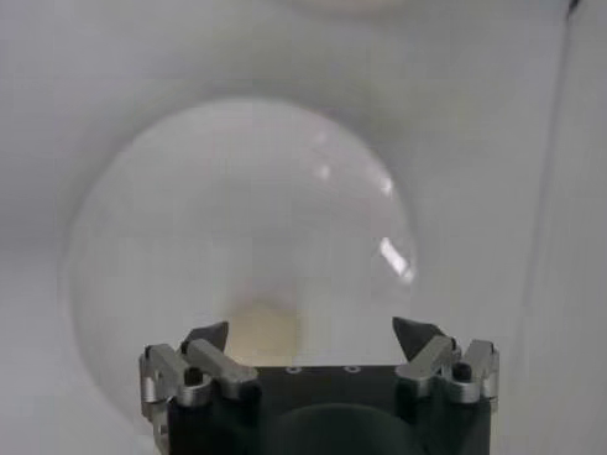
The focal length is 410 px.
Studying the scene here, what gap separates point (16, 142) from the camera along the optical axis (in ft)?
0.999

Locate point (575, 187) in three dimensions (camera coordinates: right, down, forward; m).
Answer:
(0.311, -0.046, 0.470)

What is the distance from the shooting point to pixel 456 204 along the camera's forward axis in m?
0.458

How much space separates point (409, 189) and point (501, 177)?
0.127m

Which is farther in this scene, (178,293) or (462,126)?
(462,126)

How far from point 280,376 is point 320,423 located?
32 millimetres

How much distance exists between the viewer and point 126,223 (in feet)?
1.053

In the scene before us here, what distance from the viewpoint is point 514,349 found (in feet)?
1.648

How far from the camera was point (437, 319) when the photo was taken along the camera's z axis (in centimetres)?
45.6

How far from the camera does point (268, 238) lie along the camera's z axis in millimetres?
376

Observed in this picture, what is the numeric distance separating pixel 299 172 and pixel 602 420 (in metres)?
0.395

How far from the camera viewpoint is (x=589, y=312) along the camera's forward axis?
43.7 cm

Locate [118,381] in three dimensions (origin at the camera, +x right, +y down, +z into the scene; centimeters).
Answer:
(-15.0, 12.4, 32.2)

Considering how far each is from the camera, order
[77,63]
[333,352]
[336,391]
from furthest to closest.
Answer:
[333,352] → [77,63] → [336,391]

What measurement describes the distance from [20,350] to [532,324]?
53.5 cm

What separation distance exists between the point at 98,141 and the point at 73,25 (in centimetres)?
9.1

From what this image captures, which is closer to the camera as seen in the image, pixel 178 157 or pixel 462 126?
pixel 178 157

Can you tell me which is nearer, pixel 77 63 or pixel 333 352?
pixel 77 63

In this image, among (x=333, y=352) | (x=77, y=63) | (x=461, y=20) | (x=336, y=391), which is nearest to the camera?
(x=336, y=391)

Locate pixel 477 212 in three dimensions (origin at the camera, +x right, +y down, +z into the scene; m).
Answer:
(0.199, -0.018, 0.469)

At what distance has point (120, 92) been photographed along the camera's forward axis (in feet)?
1.081

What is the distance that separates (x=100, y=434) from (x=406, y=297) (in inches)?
12.00

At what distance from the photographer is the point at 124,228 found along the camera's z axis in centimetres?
32.1
